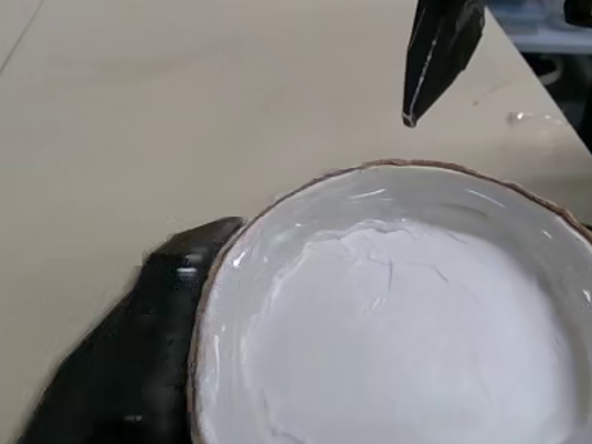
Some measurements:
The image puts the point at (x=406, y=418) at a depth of sixty-five millimetres.
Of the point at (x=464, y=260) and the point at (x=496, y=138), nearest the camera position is the point at (x=464, y=260).
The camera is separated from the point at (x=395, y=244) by seventy-seven millimetres.
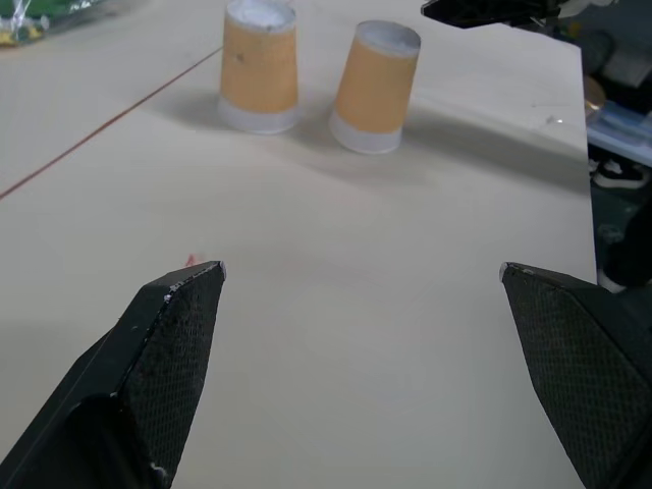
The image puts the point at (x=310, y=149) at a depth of three hundred thirty-seven millimetres.
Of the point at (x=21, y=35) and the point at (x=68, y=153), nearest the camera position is the point at (x=68, y=153).
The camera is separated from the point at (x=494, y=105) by four hundred thirty-three millimetres.
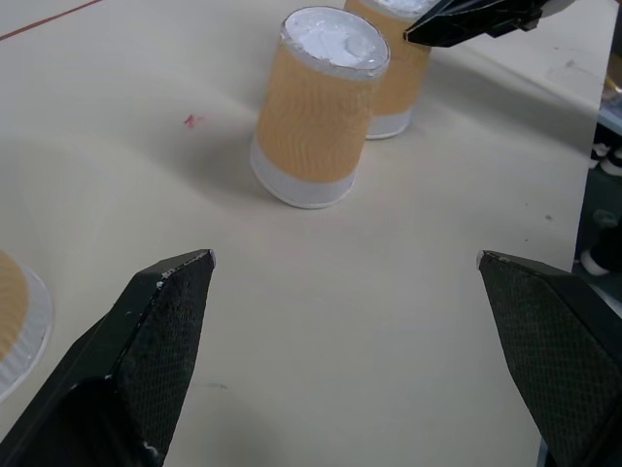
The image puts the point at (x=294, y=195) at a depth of two hundred seventeen millimetres.
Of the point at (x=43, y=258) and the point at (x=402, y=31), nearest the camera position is the point at (x=43, y=258).
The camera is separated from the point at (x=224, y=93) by two hundred sixty-three millimetres.
